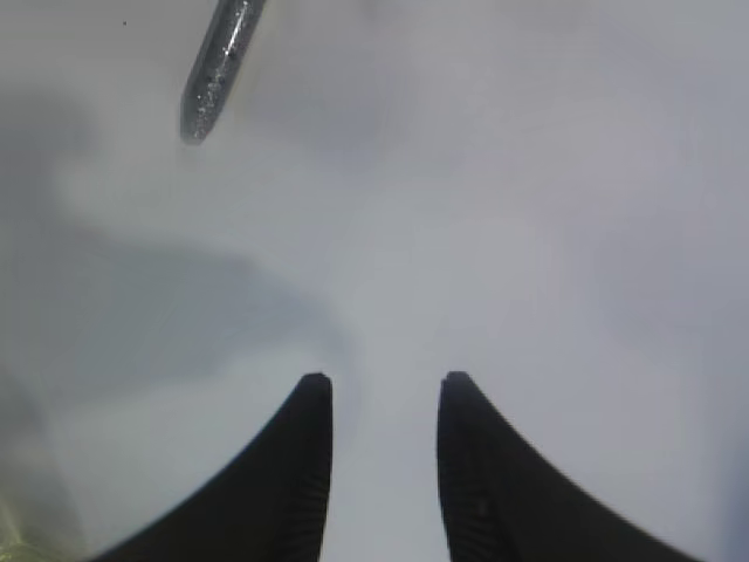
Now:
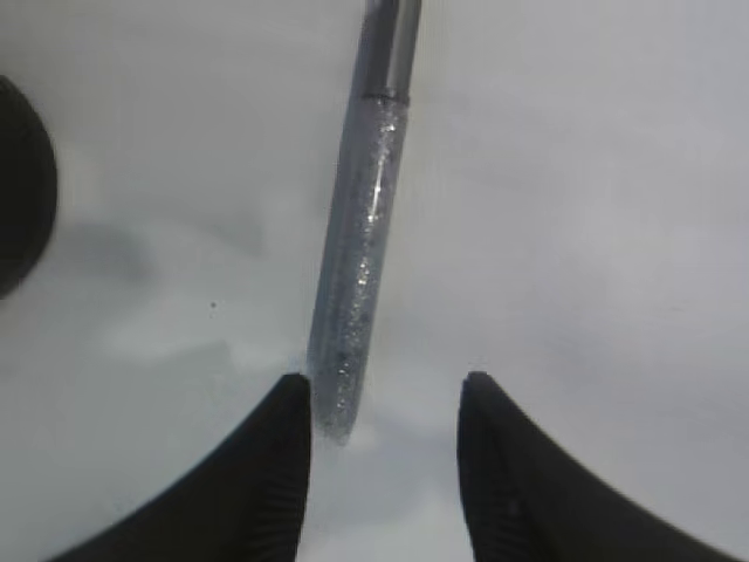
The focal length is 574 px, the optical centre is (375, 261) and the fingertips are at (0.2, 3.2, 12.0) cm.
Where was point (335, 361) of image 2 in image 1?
[202, 83]
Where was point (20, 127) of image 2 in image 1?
out of view
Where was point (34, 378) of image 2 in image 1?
out of view
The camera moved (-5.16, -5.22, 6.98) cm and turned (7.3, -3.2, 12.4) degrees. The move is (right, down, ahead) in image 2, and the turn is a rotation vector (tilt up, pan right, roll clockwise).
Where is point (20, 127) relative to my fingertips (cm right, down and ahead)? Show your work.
Same point in image 1: out of view, so can't triangulate
Depth by eye ≈ 15.2 cm
Right of the camera = (x - centre x) × depth / focal length = (20 - 375) × 15.2 / 574 = -9.4 cm
Down from the camera = (y - centre y) × depth / focal length = (127 - 261) × 15.2 / 574 = -3.5 cm
From the fingertips = (right, down, depth) - fingertips = (-9.4, -3.5, 15.2) - (0.2, 3.2, 12.0) = (-9.6, -6.7, 3.2) cm
Is that point where the fingertips would close? no
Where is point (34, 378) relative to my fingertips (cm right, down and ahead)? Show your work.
Same point in image 1: out of view, so can't triangulate
Depth by eye ≈ 17.4 cm
Right of the camera = (x - centre x) × depth / focal length = (34 - 375) × 17.4 / 574 = -10.3 cm
Down from the camera = (y - centre y) × depth / focal length = (378 - 261) × 17.4 / 574 = 3.5 cm
From the fingertips = (right, down, depth) - fingertips = (-10.3, 3.5, 17.4) - (0.2, 3.2, 12.0) = (-10.5, 0.3, 5.4) cm
Is that point where the fingertips would close? no
